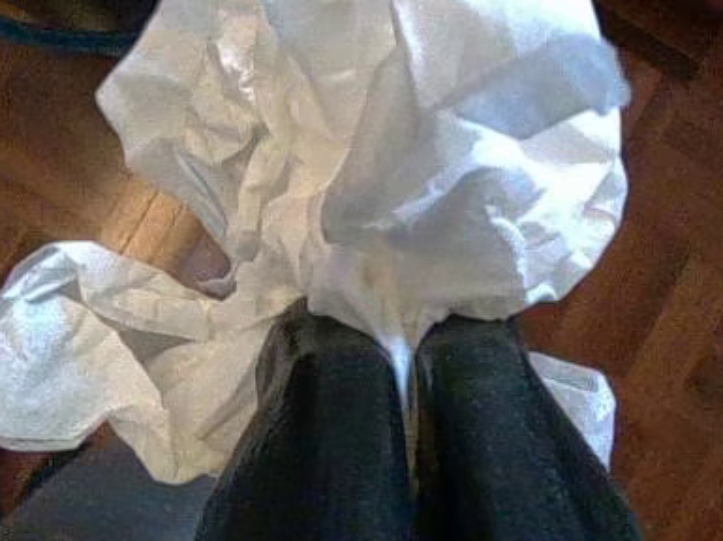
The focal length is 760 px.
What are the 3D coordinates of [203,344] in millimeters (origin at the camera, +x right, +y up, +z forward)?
(-23, -11, 111)

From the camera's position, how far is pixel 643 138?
65.4cm

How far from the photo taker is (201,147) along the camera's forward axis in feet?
0.36

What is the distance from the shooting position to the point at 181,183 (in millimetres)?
114

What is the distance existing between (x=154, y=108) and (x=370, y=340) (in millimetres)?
56

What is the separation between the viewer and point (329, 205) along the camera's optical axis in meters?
0.08

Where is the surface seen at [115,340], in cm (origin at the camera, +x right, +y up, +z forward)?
(-3.5, -1.0, 10.7)

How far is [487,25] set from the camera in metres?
0.07

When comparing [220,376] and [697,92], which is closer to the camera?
[220,376]

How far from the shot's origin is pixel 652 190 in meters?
0.66

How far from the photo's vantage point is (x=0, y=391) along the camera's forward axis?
0.10 metres

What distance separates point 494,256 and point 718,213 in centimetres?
66.3

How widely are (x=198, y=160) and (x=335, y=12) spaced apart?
1.36 inches

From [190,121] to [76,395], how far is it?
42mm

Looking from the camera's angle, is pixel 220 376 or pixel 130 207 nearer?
pixel 220 376

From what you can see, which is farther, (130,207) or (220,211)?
(130,207)

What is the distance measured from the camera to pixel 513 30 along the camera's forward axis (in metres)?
0.07
